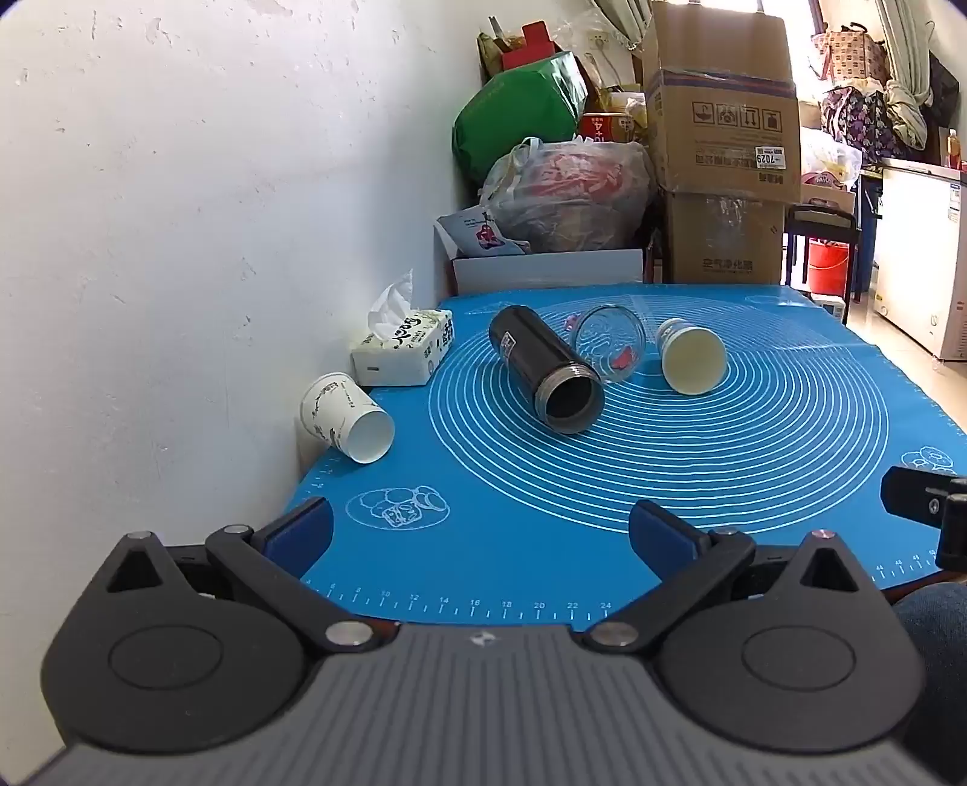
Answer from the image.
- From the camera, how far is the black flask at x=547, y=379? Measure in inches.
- Around 14.2 in.
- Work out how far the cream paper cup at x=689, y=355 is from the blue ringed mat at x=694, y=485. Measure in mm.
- 146 mm or so.
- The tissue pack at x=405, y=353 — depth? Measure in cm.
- It's roughly 48.2 cm from the lens.
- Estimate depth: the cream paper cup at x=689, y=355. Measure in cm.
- It's roughly 39.5 cm from the lens.
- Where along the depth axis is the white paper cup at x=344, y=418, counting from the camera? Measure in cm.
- Somewhere near 35.9 cm.
